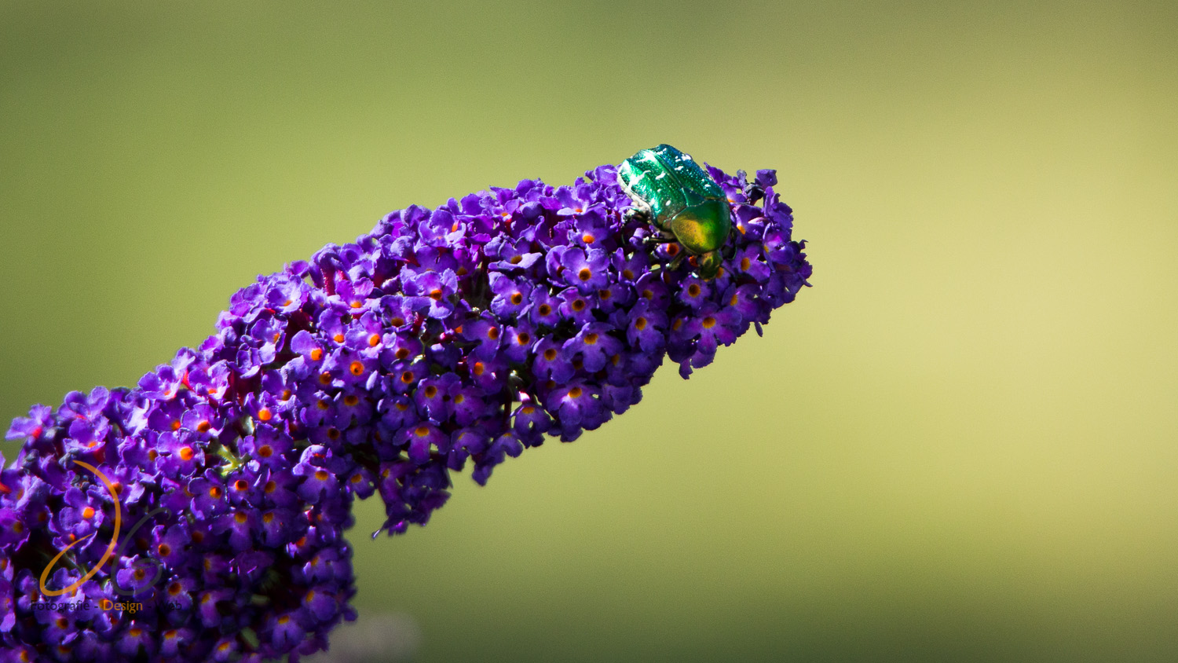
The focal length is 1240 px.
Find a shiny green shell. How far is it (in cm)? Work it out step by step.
Pixel: (678, 197)
Edges: (634, 155), (725, 240)
Span in the image = √((725 - 634)² + (240 - 155)²) = 125 px
Real span ≈ 1.6 cm
Depth = focal length × real span / span in the image = 1240 × 1.6 / 125 = 15.9 cm
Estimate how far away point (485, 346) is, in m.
0.155
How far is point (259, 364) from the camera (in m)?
0.158
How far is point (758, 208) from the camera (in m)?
0.169
